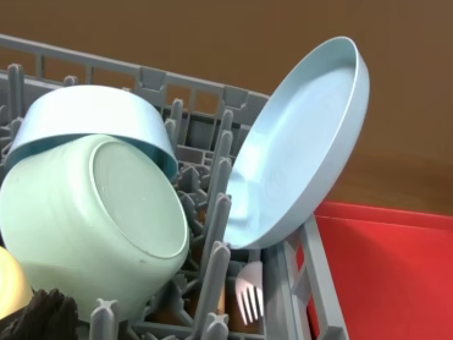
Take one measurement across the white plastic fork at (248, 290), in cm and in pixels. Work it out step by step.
Actual size ≈ 4.6 cm
Endpoints: (247, 263), (250, 323)
Size in pixels = √((250 − 247)² + (323 − 263)²) = 60 px
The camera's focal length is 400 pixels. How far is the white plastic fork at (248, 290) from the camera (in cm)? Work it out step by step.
Distance = focal length × actual size / size in pixels = 400 × 4.6 / 60 = 30.7 cm
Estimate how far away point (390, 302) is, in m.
0.36
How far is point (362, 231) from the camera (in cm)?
45.1
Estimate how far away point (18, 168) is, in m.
0.22
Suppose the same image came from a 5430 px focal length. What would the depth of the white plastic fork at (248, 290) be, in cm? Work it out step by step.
Distance = focal length × actual size / size in pixels = 5430 × 4.6 / 60 = 416.3 cm
